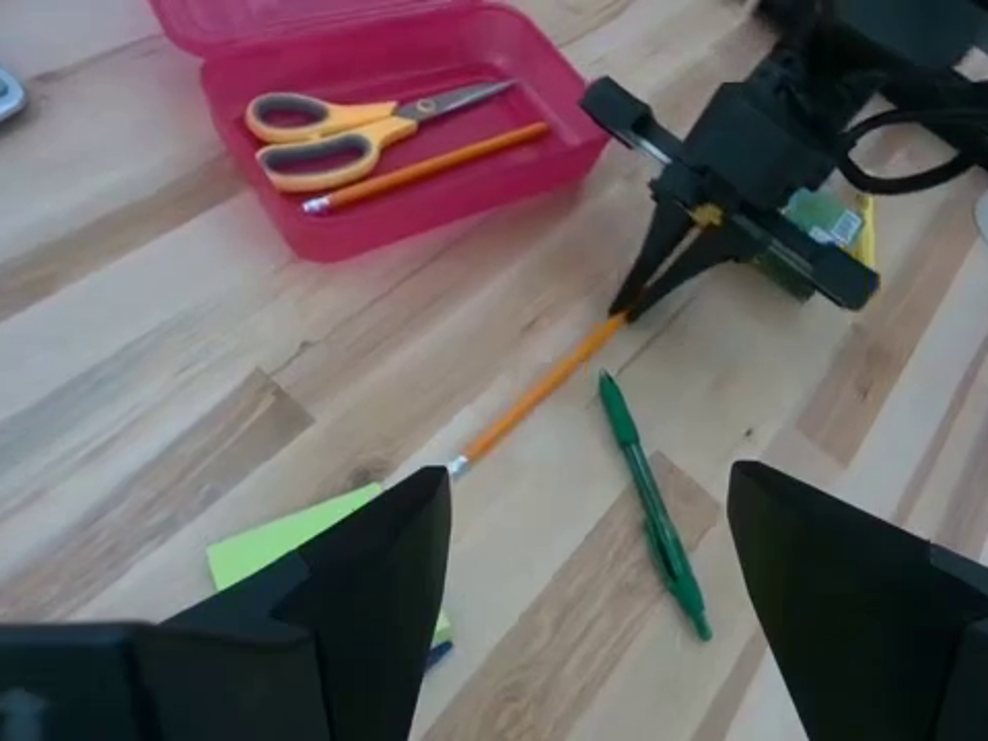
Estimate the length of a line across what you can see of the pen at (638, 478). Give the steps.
Real span ≈ 14.0 cm
Edge pixels: (599, 379), (702, 639)
Span in pixels = √((702 − 599)² + (639 − 379)²) = 280 px
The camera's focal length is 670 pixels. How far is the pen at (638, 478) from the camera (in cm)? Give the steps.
Depth = focal length × real span / span in pixels = 670 × 14.0 / 280 = 33.5 cm
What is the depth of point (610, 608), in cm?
31.4
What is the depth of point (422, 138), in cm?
42.6
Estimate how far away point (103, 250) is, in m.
0.338
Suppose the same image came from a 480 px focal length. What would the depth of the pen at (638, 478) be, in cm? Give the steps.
Depth = focal length × real span / span in pixels = 480 × 14.0 / 280 = 24.0 cm
